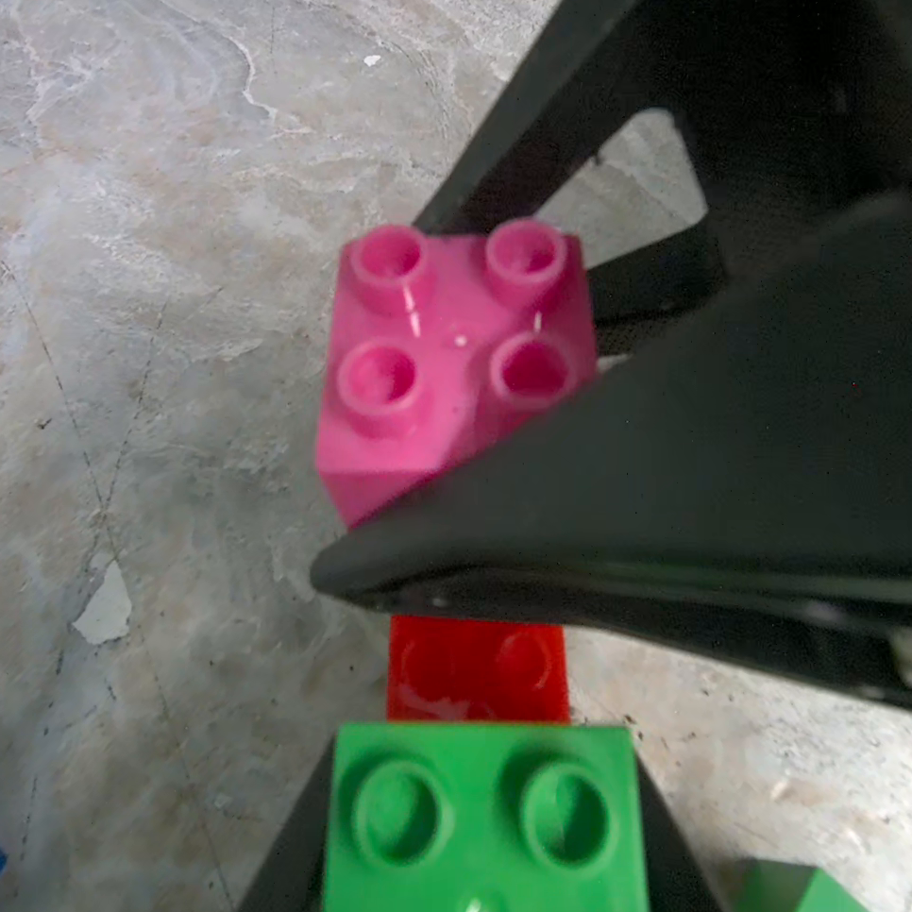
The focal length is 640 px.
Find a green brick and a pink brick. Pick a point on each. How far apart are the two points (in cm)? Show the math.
Green brick: pixel (488, 819), depth ≈ 6.2 cm
Pink brick: pixel (463, 343), depth ≈ 7.2 cm
Gap across the image ≈ 4.4 cm
Depth gap = 7.2 − 6.2 = 1.0 cm
Straight-line distance = √(gap across the image² + depth gap²) = √(4.4² + 1.0²) = 4.5 cm
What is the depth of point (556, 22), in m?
0.071
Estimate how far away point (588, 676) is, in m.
0.162
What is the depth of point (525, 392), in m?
0.070
